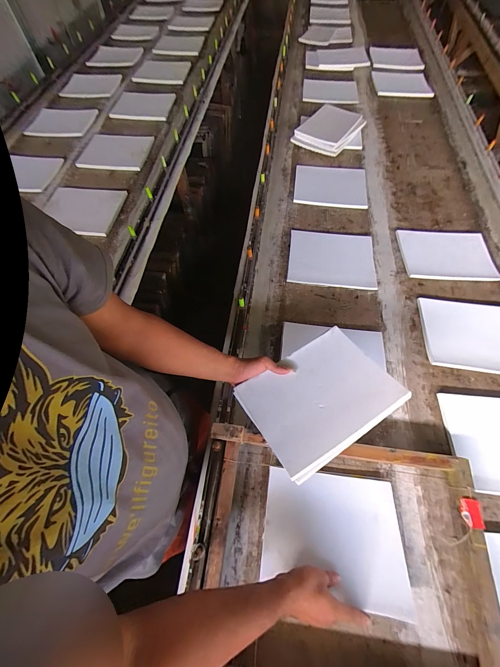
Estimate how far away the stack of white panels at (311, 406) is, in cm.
56.8
